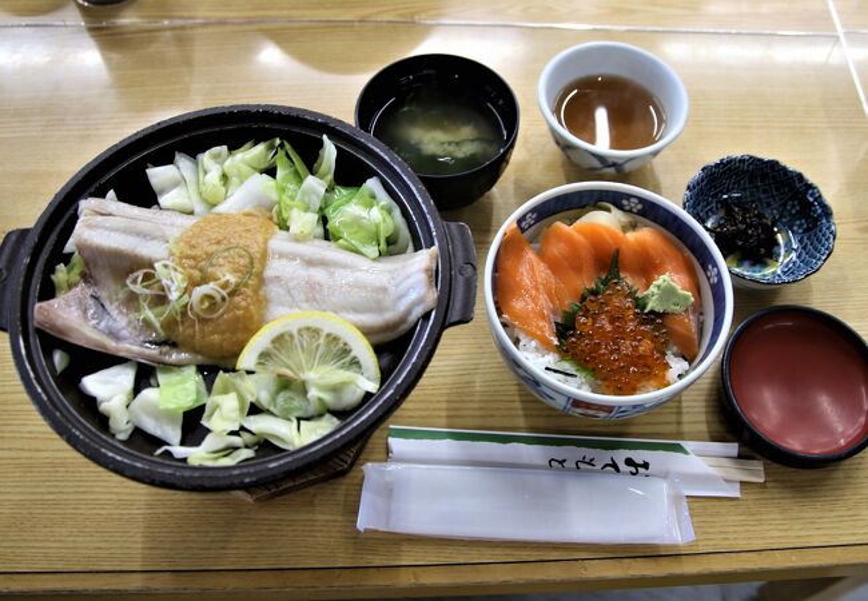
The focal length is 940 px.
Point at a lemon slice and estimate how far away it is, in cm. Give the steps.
Location: (315, 357)
Endpoints: (251, 338), (378, 375)
Span in the image = sqrt((378 - 251)^2 + (375 - 338)^2) = 132 px
Real span ≈ 7.3 cm
Distance from the camera = focal length * real span / span in the image = 940 * 7.3 / 132 = 52.0 cm
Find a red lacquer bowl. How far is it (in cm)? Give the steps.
Location: (797, 386)
Endpoints: (760, 311), (836, 460)
Span in the image = sqrt((836 - 760)^2 + (460 - 311)^2) = 167 px
Real span ≈ 10.5 cm
Distance from the camera = focal length * real span / span in the image = 940 * 10.5 / 167 = 59.1 cm
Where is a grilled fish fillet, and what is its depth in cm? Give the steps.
Location: (282, 275)
Endpoints: (38, 303), (434, 287)
Span in the image = sqrt((434 - 38)^2 + (303 - 287)^2) = 396 px
Real span ≈ 23.0 cm
Distance from the camera = focal length * real span / span in the image = 940 * 23.0 / 396 = 54.6 cm
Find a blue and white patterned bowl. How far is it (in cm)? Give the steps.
Location: (644, 214)
Endpoints: (588, 414), (641, 190)
Span in the image = sqrt((641 - 588)^2 + (414 - 190)^2) = 230 px
Real span ≈ 14.0 cm
Distance from the camera = focal length * real span / span in the image = 940 * 14.0 / 230 = 57.2 cm
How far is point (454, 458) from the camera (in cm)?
57.4
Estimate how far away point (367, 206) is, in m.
0.567
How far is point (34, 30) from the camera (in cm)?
76.7
